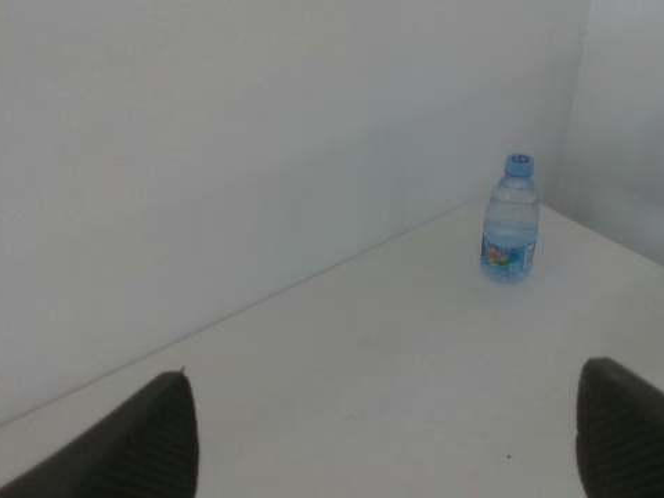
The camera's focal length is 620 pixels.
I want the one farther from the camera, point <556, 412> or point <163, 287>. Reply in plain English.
Point <163, 287> sits farther back.
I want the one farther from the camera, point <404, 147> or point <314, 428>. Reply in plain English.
Point <404, 147> sits farther back.
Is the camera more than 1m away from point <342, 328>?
no
